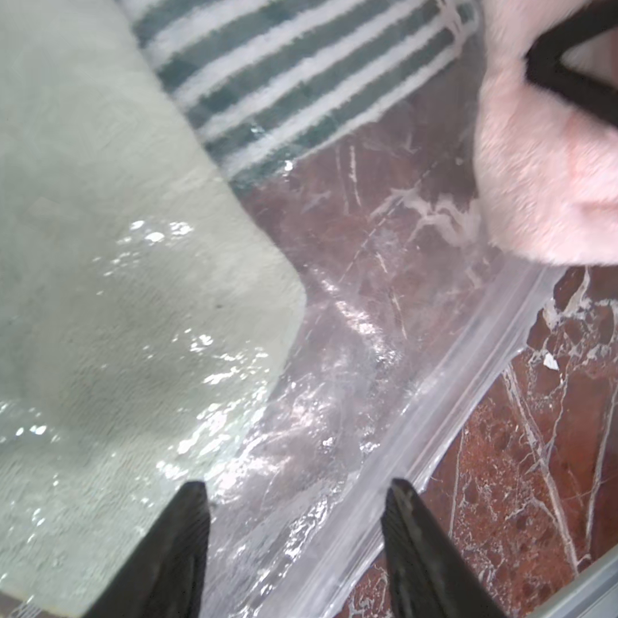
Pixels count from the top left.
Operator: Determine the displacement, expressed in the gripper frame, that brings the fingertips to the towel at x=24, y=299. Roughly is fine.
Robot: Roughly 85 mm to the left, 29 mm up and 43 mm forward.
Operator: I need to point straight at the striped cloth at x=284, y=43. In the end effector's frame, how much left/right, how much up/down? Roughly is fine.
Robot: The alignment correction needed for the striped cloth at x=284, y=43 in the tool frame is 4 mm to the left and 98 mm up.
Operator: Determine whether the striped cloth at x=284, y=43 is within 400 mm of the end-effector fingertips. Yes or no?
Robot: yes
